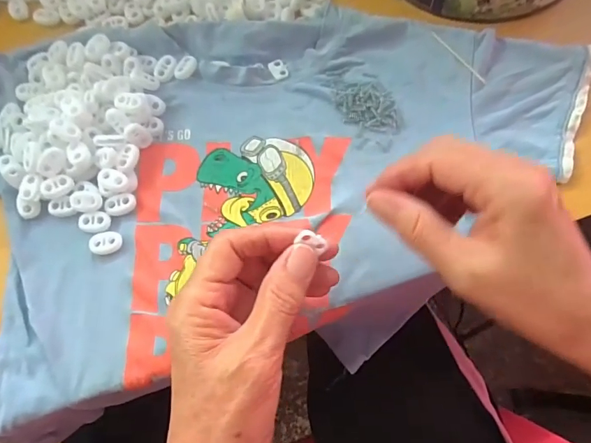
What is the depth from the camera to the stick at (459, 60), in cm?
32.1
